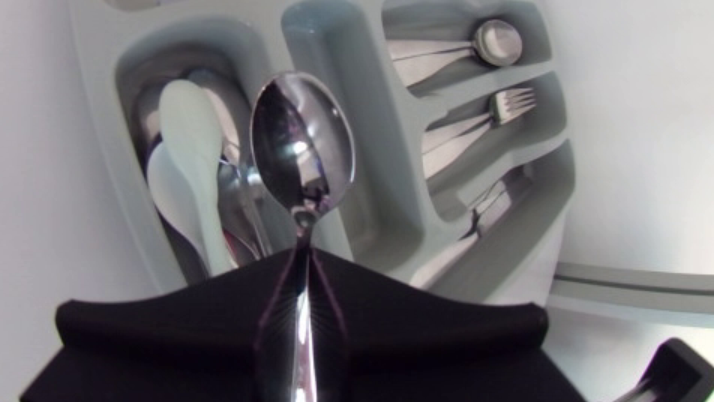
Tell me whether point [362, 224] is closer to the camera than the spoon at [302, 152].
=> no
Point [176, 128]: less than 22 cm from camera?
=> yes
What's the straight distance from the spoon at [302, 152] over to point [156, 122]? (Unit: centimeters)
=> approx. 7.1 cm
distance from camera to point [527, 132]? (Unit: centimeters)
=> approx. 28.1 cm
